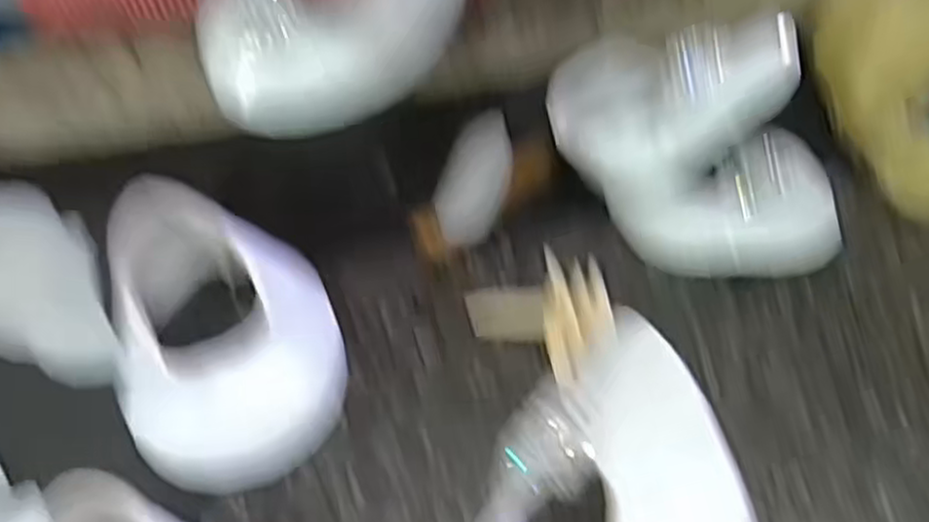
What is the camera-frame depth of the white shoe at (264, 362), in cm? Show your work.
Opposite edges: (182, 182), (184, 490)
Actual size across the line of sight ≈ 18.1 cm
Apparent size = √((184 − 182)² + (490 − 182)²) = 308 px
Focal length ≈ 760 px
Depth = focal length × actual size / apparent size = 760 × 18.1 / 308 = 44.7 cm
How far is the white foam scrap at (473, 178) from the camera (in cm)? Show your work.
Opposite edges: (500, 109), (451, 247)
Actual size across the line of sight ≈ 10.3 cm
Apparent size = √((500 − 451)² + (247 − 109)²) = 146 px
Depth = focal length × actual size / apparent size = 760 × 10.3 / 146 = 53.6 cm
